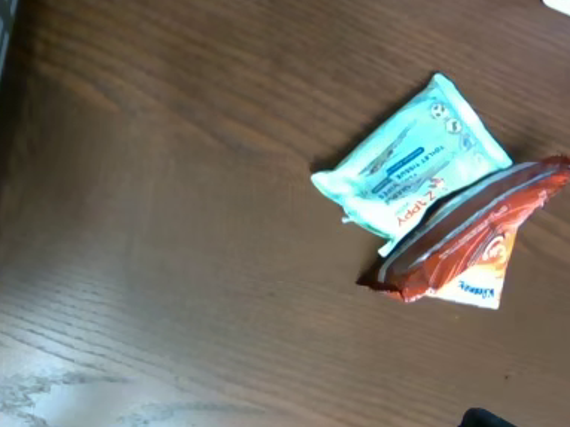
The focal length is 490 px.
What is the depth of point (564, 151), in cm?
38.9
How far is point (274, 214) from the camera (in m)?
0.357
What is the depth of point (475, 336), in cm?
39.6
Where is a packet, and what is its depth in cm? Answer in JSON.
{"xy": [430, 151], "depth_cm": 33.8}
